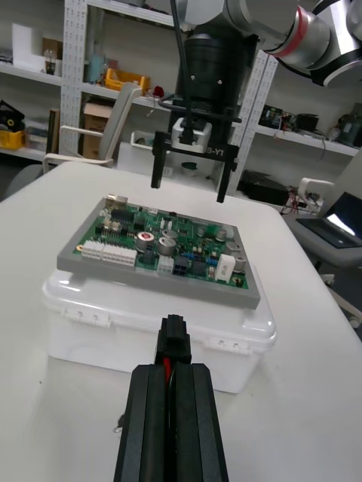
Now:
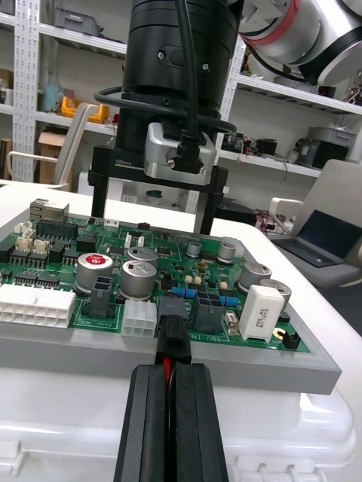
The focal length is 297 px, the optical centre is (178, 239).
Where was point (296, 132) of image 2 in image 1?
[341, 107]
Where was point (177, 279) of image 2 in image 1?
[188, 248]
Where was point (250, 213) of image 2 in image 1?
[282, 190]
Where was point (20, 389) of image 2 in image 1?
[111, 292]
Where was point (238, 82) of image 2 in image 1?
hidden
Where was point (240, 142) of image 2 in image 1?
[278, 118]
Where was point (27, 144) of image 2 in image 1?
[73, 115]
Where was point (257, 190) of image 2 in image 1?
[292, 166]
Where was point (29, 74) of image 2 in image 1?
[77, 46]
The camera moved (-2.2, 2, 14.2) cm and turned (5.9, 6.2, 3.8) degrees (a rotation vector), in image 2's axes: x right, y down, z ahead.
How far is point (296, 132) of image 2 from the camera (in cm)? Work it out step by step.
In image 1: (341, 107)
Lens distortion: small
Without the rotation = (341, 107) rotated by (-5.9, -6.2, -3.8) degrees = (289, 139)
Shift in x = 289 − 296 = -7 px, too small to triangulate
Depth ≈ 284.8 cm
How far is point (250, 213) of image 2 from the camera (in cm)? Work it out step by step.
In image 1: (282, 190)
Lens distortion: small
Without the rotation = (282, 190) rotated by (-5.9, -6.2, -3.8) degrees = (244, 217)
Shift in x = 244 − 250 = -6 px, too small to triangulate
Depth ≈ 282.0 cm
